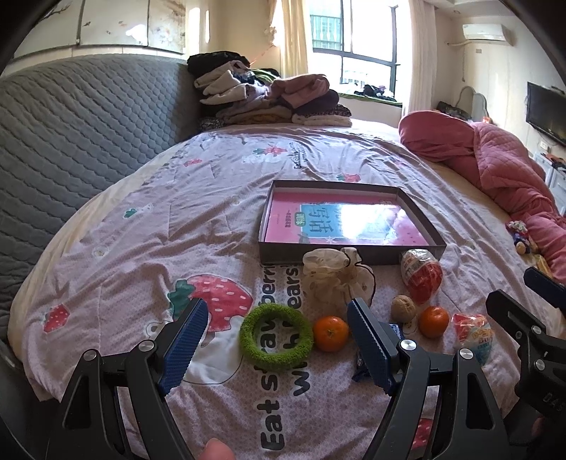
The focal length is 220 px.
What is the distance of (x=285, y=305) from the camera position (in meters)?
0.23

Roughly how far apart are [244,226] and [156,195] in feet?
0.92

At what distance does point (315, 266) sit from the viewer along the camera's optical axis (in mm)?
242

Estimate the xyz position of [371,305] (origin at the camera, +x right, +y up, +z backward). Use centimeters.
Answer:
(11.4, -7.8, -24.6)

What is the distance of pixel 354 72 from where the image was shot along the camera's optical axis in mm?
2580

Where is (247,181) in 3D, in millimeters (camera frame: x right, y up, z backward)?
(-80, 155, -536)

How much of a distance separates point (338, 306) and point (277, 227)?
187 mm

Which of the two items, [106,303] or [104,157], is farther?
[104,157]

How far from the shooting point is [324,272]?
0.781 ft

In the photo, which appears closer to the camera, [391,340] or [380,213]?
[391,340]

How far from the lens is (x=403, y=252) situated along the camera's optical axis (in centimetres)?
28.5

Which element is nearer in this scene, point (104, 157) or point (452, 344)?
point (452, 344)

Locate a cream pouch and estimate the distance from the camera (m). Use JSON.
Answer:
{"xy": [333, 279], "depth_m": 0.237}

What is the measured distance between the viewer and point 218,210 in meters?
0.42

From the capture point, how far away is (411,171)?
2.032 ft

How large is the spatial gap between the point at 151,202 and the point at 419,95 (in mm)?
3344

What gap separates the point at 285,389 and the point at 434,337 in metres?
0.18

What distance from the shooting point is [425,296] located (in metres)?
0.23
